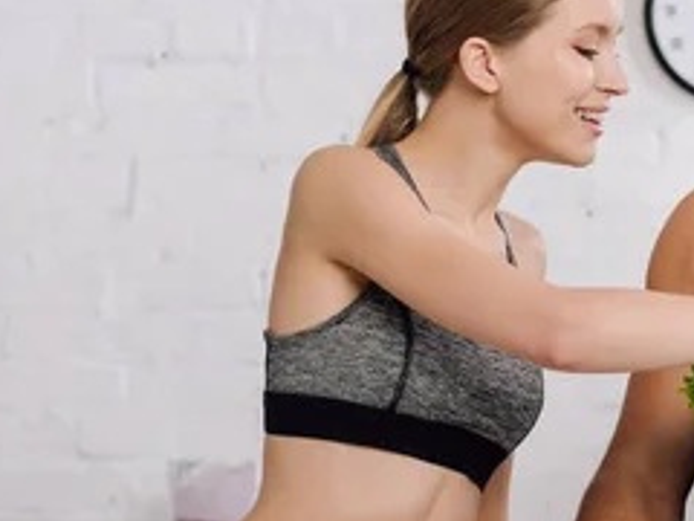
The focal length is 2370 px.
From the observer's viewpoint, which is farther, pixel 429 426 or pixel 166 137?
pixel 166 137

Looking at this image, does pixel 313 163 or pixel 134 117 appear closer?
pixel 313 163

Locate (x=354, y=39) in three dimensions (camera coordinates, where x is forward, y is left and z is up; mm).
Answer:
(3818, -12, 353)

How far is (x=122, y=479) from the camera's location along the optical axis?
3.78 meters

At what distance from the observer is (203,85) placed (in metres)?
3.80

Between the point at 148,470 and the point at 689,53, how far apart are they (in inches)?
43.6

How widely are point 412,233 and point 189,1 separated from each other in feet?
5.30

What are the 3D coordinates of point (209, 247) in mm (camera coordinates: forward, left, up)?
(3789, 217, 20)

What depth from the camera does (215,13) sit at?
3804mm

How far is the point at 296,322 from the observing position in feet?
7.78

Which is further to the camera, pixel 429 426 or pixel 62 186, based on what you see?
pixel 62 186

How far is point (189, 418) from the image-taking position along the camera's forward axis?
3782 millimetres

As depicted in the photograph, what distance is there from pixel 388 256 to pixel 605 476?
0.39 m

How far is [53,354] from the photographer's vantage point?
377 cm

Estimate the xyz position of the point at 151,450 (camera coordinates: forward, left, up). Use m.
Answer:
(3.79, 0.31, -0.30)

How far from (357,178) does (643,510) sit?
474 millimetres

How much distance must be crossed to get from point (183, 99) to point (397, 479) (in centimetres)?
156

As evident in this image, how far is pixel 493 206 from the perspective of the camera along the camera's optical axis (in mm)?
2489

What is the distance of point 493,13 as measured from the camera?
2390mm

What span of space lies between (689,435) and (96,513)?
4.98 feet

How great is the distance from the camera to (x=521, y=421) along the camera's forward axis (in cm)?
244
